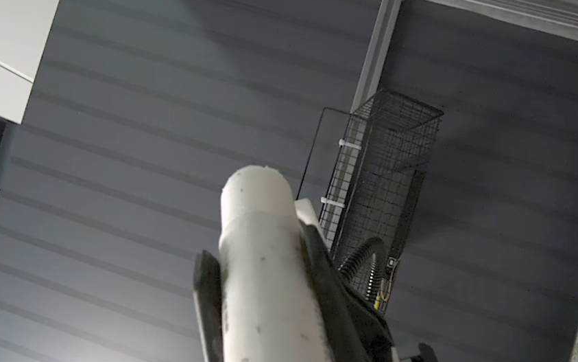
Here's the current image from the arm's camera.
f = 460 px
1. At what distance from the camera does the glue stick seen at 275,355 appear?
~9.3 cm
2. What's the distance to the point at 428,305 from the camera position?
~70.7 cm
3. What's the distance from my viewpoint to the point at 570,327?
~67.8 cm
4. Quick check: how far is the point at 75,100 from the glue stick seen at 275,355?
~81.4 cm
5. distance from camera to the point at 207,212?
~75.4 cm
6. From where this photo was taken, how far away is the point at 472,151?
~73.3 cm
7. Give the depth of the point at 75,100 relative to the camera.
~80.6 cm
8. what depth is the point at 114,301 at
~75.1 cm
